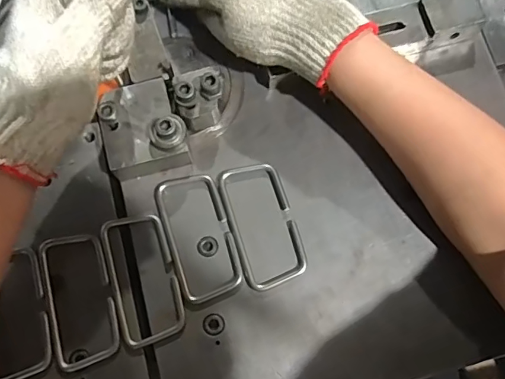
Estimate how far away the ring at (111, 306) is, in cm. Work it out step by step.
Edge pixels: (67, 236), (91, 367)
Real span ≈ 10.7 cm
Span in pixels = √((91 − 67)² + (367 − 236)²) = 133 px
Focal length ≈ 450 px
Distance = focal length × real span / span in pixels = 450 × 10.7 / 133 = 36.2 cm
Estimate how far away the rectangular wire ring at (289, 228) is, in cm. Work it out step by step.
Edge pixels: (244, 166), (281, 285)
Real span ≈ 10.4 cm
Span in pixels = √((281 − 244)² + (285 − 166)²) = 125 px
Distance = focal length × real span / span in pixels = 450 × 10.4 / 125 = 37.4 cm
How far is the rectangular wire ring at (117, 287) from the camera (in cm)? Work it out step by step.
Edge pixels: (126, 217), (155, 345)
Real span ≈ 10.7 cm
Span in pixels = √((155 − 126)² + (345 − 217)²) = 131 px
Distance = focal length × real span / span in pixels = 450 × 10.7 / 131 = 36.8 cm
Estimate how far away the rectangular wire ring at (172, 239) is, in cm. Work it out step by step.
Edge pixels: (181, 177), (216, 301)
Real span ≈ 10.7 cm
Span in pixels = √((216 − 181)² + (301 − 177)²) = 129 px
Distance = focal length × real span / span in pixels = 450 × 10.7 / 129 = 37.3 cm
